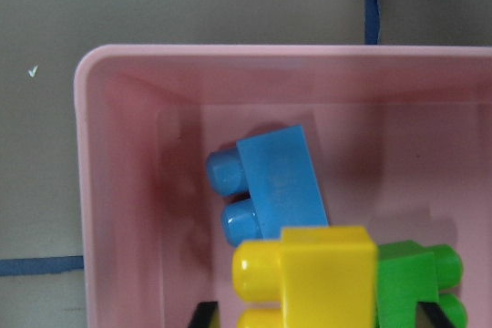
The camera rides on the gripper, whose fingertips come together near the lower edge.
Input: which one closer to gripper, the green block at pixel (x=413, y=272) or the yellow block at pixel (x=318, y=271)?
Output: The yellow block
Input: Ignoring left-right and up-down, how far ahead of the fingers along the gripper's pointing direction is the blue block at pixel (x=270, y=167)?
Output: About 7.9 centimeters
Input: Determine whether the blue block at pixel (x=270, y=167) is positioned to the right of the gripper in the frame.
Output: No
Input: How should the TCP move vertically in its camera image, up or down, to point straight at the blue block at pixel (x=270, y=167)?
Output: Up
